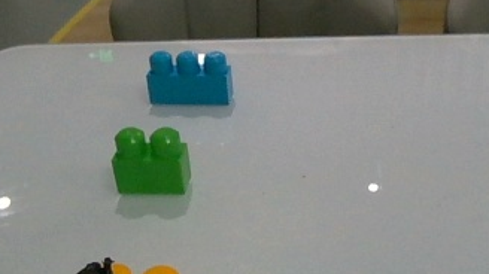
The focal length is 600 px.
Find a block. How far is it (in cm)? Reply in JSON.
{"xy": [185, 82], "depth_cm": 69.2}
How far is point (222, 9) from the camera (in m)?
1.045
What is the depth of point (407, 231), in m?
0.496
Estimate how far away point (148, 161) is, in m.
0.529
